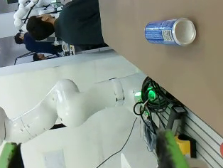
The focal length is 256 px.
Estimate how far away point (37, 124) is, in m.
0.928
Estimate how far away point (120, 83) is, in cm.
99.6
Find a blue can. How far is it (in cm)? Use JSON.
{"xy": [171, 31], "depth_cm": 45.2}
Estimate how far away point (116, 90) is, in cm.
98.4
